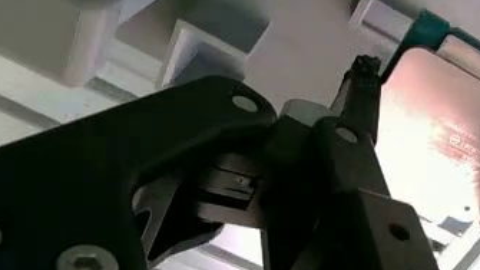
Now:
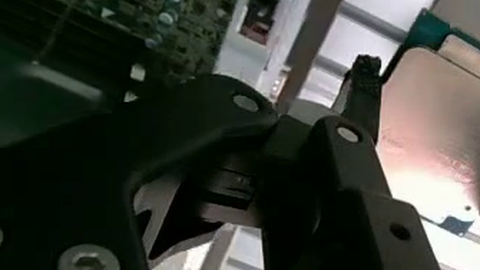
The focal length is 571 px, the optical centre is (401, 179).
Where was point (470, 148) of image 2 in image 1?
moved
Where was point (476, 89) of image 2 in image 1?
moved
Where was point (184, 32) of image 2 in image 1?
out of view
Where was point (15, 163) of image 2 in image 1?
on the gripper
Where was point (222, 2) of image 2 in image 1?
out of view
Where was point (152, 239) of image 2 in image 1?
on the gripper
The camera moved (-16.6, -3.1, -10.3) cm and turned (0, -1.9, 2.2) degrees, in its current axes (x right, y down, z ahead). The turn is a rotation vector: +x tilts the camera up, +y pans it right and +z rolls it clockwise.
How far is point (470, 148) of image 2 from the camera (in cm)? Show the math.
In image 1: it moved, so can't triangulate
Depth ≈ 14.7 cm
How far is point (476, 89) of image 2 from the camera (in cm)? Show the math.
In image 1: it moved, so can't triangulate
Depth ≈ 13.8 cm
